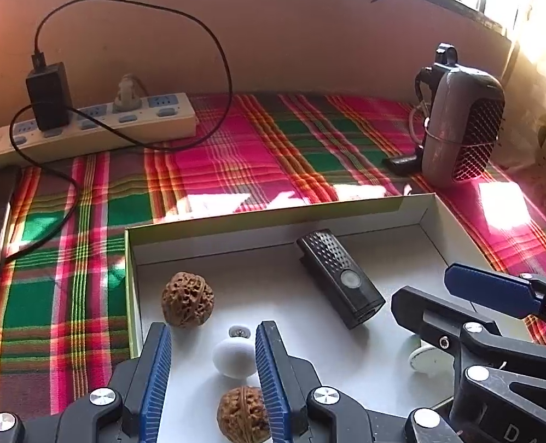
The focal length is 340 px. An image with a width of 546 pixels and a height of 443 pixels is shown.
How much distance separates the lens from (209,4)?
0.362 meters

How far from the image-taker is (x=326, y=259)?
0.207 metres

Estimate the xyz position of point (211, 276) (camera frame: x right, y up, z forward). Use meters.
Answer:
(-0.039, -0.035, 0.211)

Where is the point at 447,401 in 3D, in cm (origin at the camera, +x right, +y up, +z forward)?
(10.7, -10.0, 15.8)

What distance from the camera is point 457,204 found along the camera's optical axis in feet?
1.077

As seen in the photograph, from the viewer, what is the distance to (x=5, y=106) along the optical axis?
1.090 ft

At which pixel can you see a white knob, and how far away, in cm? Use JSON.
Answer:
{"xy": [231, 359], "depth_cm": 15.3}

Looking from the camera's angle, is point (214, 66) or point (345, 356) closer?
point (345, 356)

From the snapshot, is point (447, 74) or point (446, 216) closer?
point (446, 216)

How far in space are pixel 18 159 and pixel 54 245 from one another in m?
0.141

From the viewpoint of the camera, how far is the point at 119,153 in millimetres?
310

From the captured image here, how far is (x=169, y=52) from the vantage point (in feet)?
1.271

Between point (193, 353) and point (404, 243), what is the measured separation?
0.606 ft

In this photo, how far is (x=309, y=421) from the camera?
7.3 centimetres

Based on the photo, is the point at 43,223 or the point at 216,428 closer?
the point at 216,428

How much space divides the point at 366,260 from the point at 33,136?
1.126 ft

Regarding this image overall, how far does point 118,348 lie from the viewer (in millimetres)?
166

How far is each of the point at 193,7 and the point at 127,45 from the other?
9.8 cm
